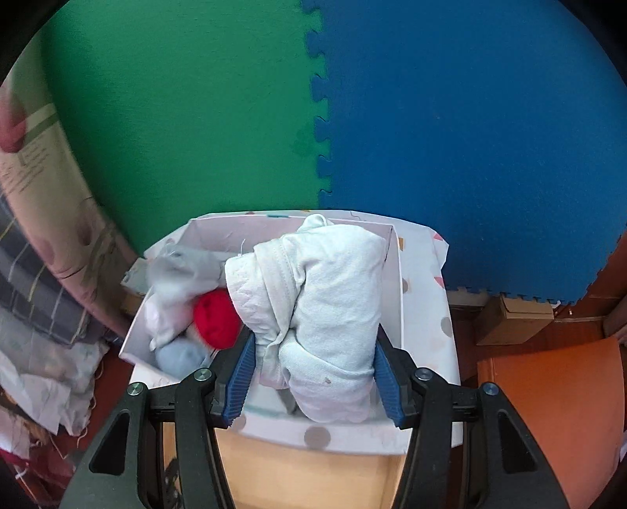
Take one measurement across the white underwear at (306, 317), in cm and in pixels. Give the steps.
Physical size ≈ 5.8 cm
Opposite edges: (236, 311), (379, 324)
Apparent size = √((379 - 236)² + (324 - 311)²) = 144 px
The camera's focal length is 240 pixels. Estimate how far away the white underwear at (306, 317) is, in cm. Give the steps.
Depth = focal length · physical size / apparent size = 240 · 5.8 / 144 = 9.7 cm
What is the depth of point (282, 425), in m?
0.247
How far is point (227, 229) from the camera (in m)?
0.338
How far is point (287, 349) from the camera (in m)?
0.095
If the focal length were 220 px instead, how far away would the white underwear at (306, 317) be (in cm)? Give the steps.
Depth = focal length · physical size / apparent size = 220 · 5.8 / 144 = 8.9 cm
